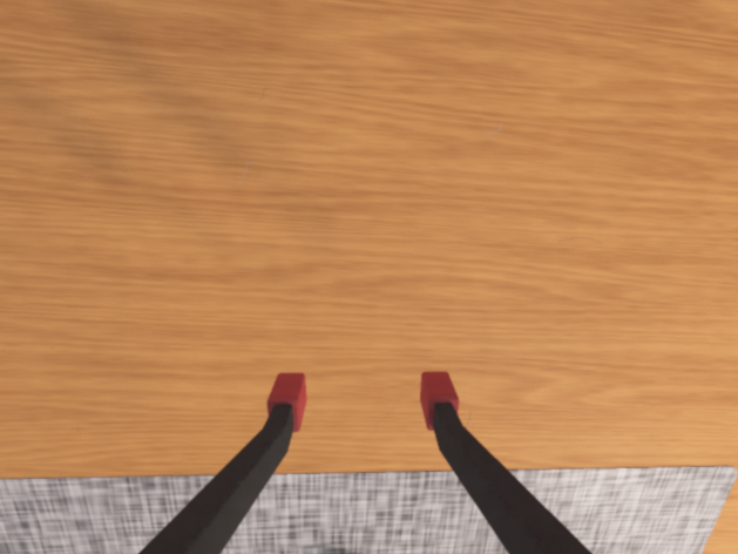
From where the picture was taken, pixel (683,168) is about 16.7 cm away.
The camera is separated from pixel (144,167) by 15.2 cm.
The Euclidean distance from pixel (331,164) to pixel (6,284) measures 16.6 cm.
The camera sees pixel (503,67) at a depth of 14.9 cm.
